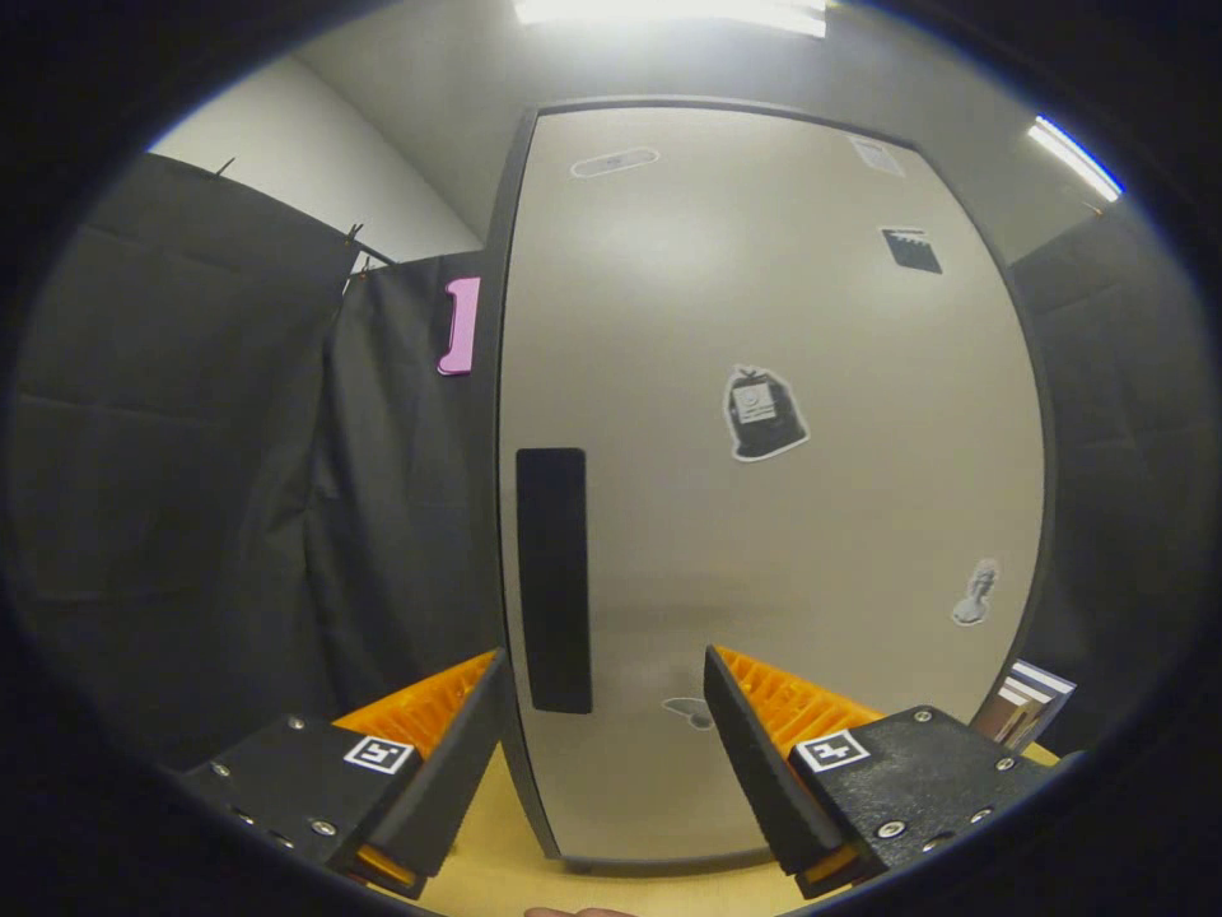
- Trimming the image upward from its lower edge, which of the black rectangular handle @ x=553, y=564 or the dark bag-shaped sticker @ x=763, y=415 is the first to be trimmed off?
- The black rectangular handle.
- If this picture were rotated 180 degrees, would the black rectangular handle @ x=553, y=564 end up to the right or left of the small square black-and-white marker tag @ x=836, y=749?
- Right.
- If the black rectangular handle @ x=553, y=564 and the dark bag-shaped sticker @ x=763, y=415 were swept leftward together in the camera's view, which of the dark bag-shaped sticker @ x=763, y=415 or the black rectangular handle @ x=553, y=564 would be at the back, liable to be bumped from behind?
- The dark bag-shaped sticker.
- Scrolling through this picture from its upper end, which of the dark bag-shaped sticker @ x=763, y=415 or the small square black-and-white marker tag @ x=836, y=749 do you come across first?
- The dark bag-shaped sticker.
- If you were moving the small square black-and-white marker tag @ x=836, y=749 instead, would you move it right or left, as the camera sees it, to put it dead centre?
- Left.
